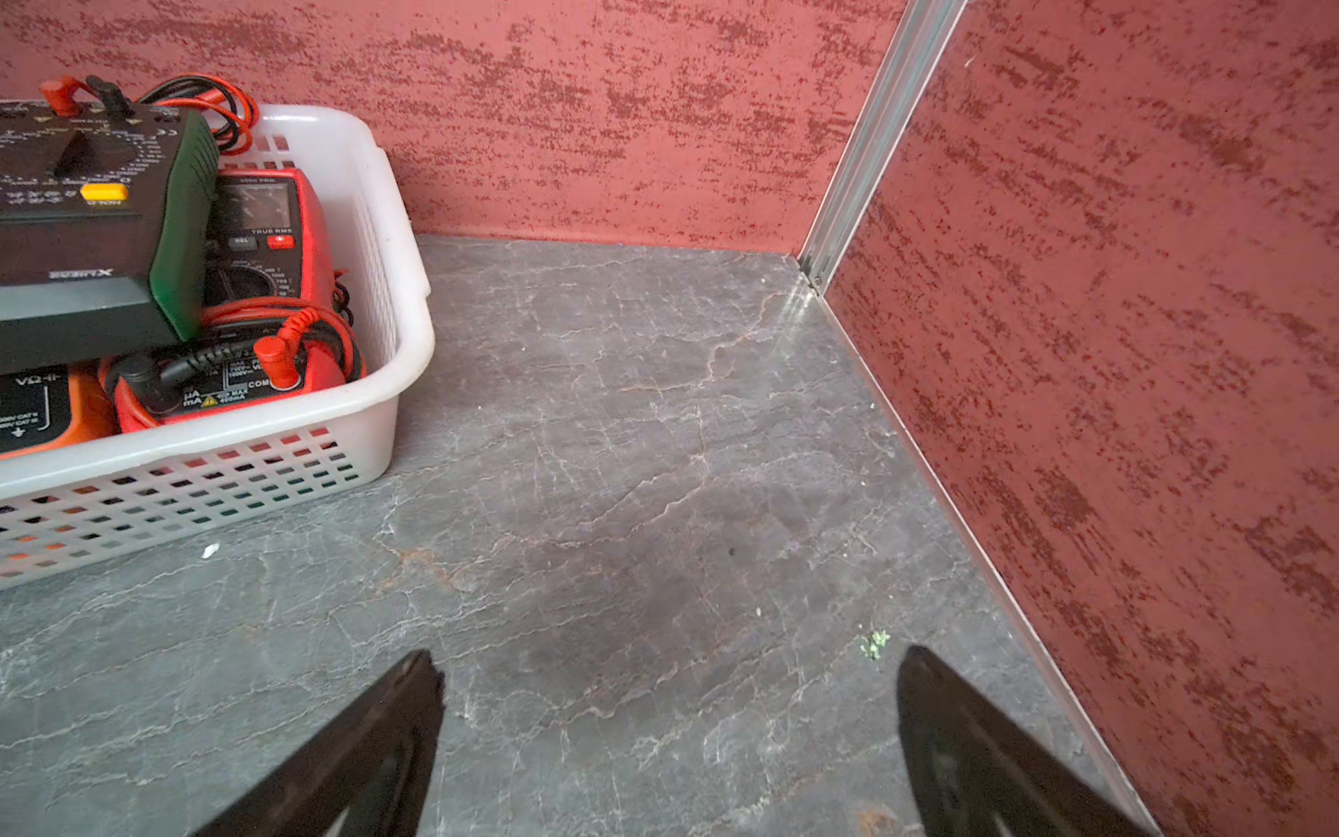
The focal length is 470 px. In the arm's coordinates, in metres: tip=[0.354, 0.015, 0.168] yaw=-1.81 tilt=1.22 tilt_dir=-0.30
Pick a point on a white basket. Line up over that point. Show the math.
White basket: pixel (104, 498)
Spot straight below the gripper: (608, 788)
Error right in the picture ≈ -0.209 m
Error up in the picture ≈ 0.072 m
Picture right, in the arm's axes = (cos(yaw), sin(yaw)) = (cos(-1.81), sin(-1.81)) = (-0.237, -0.972)
Picture up, in the arm's axes = (-sin(yaw), cos(yaw)) = (0.972, -0.237)
Move = error right × picture right + error up × picture up = -0.209 × (-0.237, -0.972) + 0.072 × (0.972, -0.237) = (0.120, 0.186) m
Goal = tip + move = (0.354, 0.015) + (0.120, 0.186) = (0.474, 0.201) m
Length of the move = √(0.120² + 0.186²) = 0.221 m
Lined up to begin with (within 0.02 m)? 0.221 ≥ 0.02, so no
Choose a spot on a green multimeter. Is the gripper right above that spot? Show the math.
Green multimeter: pixel (104, 176)
Spot straight below the gripper: (608, 788)
Error right in the picture ≈ -0.240 m
Error up in the picture ≈ 0.175 m
Picture right, in the arm's axes = (cos(yaw), sin(yaw)) = (cos(-1.81), sin(-1.81)) = (-0.237, -0.972)
Picture up, in the arm's axes = (-sin(yaw), cos(yaw)) = (0.972, -0.237)
Move = error right × picture right + error up × picture up = -0.240 × (-0.237, -0.972) + 0.175 × (0.972, -0.237) = (0.227, 0.192) m
Goal = tip + move = (0.354, 0.015) + (0.227, 0.192) = (0.581, 0.207) m
Length of the move = √(0.227² + 0.192²) = 0.297 m
Lined up (within 0.02 m)? 0.297 ≥ 0.02, so no
